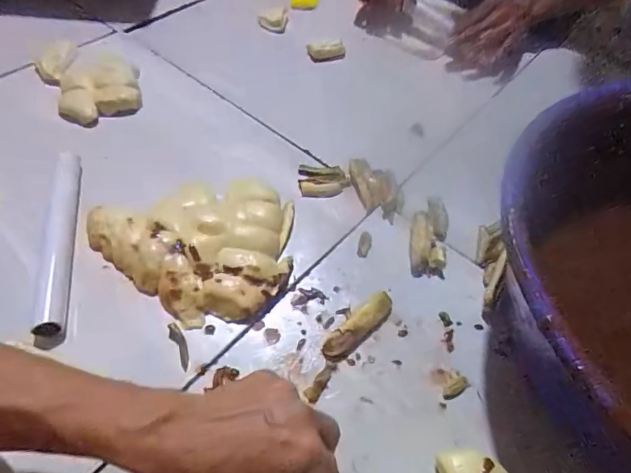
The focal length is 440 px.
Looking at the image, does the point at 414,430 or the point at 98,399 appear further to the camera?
the point at 414,430

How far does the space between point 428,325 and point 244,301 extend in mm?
182

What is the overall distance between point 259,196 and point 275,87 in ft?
1.367

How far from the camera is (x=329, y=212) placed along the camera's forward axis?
1.699 feet

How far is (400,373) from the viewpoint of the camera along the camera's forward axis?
0.407m

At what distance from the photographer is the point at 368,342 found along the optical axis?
1.376 ft

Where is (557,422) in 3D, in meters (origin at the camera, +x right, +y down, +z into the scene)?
(0.211, 0.162, 0.386)

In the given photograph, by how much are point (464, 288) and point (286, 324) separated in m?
0.192

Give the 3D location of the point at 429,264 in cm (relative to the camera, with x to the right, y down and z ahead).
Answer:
(12.1, 3.0, 47.1)

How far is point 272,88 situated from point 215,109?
0.255 m

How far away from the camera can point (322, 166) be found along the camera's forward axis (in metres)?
0.554

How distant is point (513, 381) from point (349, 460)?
0.169 metres

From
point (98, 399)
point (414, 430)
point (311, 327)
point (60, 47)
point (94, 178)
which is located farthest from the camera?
point (60, 47)

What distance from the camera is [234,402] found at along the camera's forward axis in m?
0.288

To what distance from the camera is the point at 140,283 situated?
0.430 meters

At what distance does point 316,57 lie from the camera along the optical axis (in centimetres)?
71.4

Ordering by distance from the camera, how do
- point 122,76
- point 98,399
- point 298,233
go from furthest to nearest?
1. point 122,76
2. point 298,233
3. point 98,399

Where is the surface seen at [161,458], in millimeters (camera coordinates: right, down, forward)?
(-90, 130, 259)

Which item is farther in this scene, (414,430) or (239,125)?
(239,125)

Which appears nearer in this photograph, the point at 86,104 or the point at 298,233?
the point at 298,233

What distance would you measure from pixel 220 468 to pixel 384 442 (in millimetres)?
160

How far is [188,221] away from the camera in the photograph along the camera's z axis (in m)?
0.462

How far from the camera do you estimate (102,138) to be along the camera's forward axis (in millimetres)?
548
